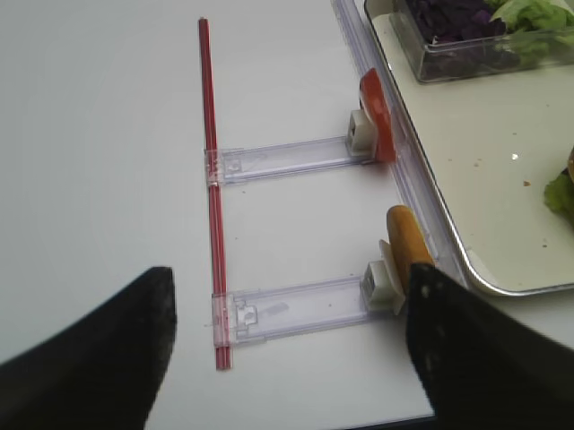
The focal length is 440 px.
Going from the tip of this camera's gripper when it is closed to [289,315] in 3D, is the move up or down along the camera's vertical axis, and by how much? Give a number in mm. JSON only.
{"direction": "down", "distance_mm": 62}

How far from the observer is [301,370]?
0.306 m

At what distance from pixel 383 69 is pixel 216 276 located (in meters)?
0.274

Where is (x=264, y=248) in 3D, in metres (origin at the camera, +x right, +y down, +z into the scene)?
(-0.019, 0.044, 0.358)

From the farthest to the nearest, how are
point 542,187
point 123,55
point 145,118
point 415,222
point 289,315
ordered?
1. point 123,55
2. point 145,118
3. point 542,187
4. point 289,315
5. point 415,222

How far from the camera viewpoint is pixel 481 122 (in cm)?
41.5

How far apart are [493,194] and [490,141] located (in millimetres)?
58

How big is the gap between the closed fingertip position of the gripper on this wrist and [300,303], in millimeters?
218

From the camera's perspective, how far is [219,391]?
0.300m

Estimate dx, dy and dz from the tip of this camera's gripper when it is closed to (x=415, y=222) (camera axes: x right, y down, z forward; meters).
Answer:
(0.080, -0.010, 0.160)

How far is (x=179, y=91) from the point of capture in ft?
1.496

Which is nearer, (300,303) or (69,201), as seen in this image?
(300,303)

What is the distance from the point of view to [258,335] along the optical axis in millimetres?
319

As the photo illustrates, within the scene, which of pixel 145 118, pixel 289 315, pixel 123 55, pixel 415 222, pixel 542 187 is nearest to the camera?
pixel 415 222

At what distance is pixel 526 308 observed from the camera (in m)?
0.322

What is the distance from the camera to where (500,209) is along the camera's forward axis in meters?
0.364

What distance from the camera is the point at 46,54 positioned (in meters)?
0.490

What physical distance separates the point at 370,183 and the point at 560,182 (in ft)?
0.497

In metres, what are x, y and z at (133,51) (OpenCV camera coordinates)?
(-0.171, -0.159, 0.489)

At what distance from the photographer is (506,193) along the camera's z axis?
1.222ft

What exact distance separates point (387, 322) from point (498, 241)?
11.2cm

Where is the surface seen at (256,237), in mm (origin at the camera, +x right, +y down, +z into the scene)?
(-26, 36, 363)

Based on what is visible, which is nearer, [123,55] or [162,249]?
[162,249]

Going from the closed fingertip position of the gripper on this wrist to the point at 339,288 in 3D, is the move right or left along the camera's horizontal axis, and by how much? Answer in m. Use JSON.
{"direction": "right", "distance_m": 0.038}

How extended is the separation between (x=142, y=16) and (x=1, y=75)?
165 millimetres

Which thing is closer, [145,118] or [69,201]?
[69,201]

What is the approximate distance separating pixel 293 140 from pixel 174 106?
0.129 meters
